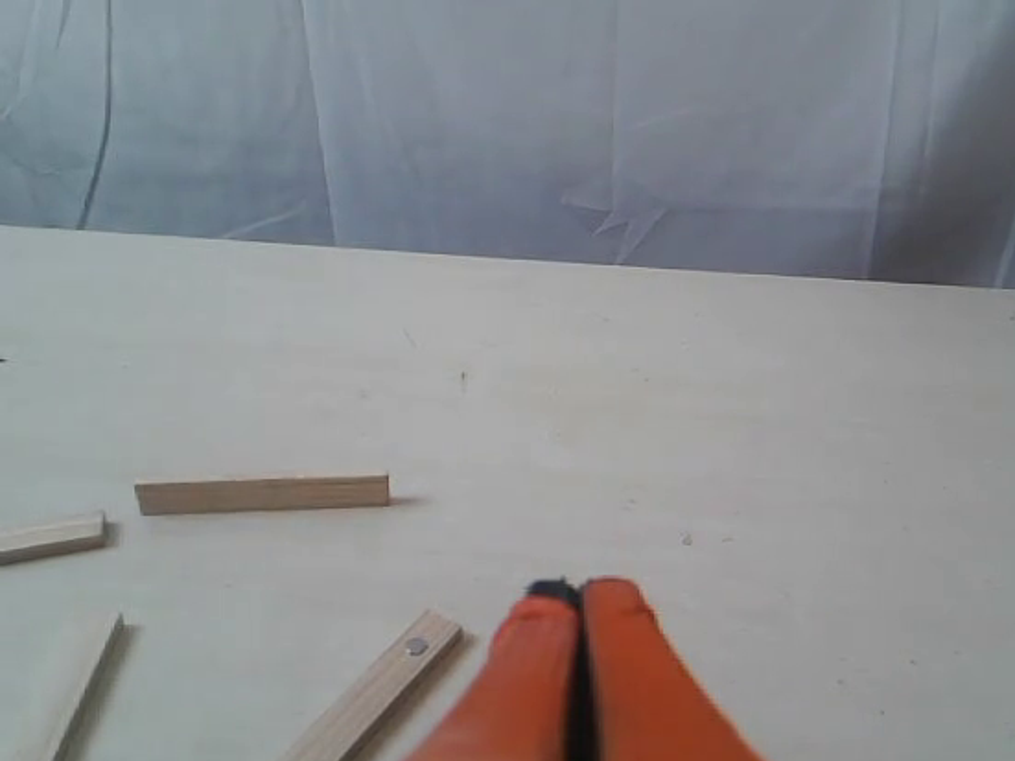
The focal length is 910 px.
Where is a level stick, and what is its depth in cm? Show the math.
Location: (264, 491)
Endpoints: (137, 499), (389, 491)
Size in the image = sqrt((389 - 137)^2 + (499 - 491)^2) = 252 px
True size: about 11.0 cm
Distance from the camera = focal length * true size / size in the image = 910 * 11.0 / 252 = 39.7 cm
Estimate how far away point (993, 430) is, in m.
0.512
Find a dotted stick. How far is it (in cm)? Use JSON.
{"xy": [336, 736], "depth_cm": 31.7}
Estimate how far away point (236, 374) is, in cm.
52.2
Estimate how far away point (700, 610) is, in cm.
38.0
